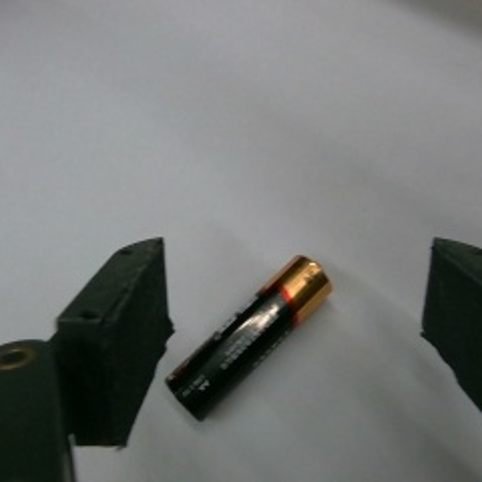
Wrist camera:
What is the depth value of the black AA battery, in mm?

About 109 mm

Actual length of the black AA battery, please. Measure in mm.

About 49 mm

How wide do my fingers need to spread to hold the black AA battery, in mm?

About 12 mm

